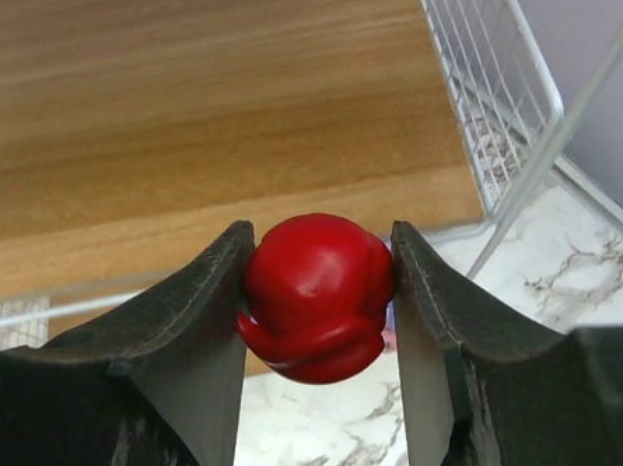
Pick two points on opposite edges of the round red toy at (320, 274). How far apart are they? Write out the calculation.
Physical size ≈ 3.5 cm
Opposite edges: (299, 381), (332, 215)
Size in the image = √((332 - 299)² + (381 - 215)²) = 169 px
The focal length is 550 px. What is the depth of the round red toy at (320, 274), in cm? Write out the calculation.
Depth = focal length · physical size / size in the image = 550 · 3.5 / 169 = 11.4 cm
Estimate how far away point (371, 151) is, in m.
0.221
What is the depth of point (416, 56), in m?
0.241
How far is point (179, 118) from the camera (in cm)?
23.1
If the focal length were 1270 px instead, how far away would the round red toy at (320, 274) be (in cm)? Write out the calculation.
Depth = focal length · physical size / size in the image = 1270 · 3.5 / 169 = 26.3 cm
